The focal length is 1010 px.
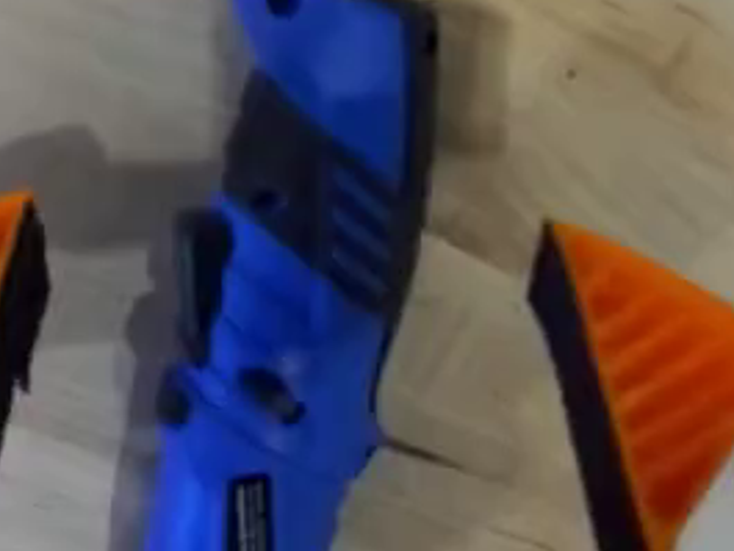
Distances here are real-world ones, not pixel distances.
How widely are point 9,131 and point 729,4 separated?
0.178m

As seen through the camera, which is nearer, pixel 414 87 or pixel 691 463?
pixel 691 463

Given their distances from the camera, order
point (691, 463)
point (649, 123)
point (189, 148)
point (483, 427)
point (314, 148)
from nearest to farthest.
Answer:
1. point (691, 463)
2. point (314, 148)
3. point (189, 148)
4. point (649, 123)
5. point (483, 427)

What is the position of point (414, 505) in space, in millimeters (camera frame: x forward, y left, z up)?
(294, -13, -65)

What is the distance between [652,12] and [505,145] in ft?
0.156

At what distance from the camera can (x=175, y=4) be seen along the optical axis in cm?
22.5

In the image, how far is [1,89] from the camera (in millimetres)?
223

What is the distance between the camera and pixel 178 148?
0.238 m

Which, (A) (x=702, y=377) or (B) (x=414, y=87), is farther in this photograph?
(B) (x=414, y=87)

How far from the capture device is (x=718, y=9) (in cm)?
25.6

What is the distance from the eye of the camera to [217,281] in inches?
8.73

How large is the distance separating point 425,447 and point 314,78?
4.81 inches

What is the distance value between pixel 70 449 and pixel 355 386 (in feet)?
0.273

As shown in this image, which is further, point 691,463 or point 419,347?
point 419,347

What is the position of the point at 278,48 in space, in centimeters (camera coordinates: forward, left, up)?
(20.5, 1.8, 4.7)

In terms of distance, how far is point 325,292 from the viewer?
0.722ft

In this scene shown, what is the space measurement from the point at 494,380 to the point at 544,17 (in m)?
0.099

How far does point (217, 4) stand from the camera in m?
0.227

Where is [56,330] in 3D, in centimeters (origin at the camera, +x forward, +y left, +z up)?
(24.9, 7.8, -1.4)

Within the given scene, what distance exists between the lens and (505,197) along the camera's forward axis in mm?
263

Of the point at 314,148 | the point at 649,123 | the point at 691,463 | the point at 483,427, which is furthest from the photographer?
the point at 483,427

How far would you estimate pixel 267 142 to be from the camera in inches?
8.40

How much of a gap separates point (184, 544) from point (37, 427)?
0.052 metres
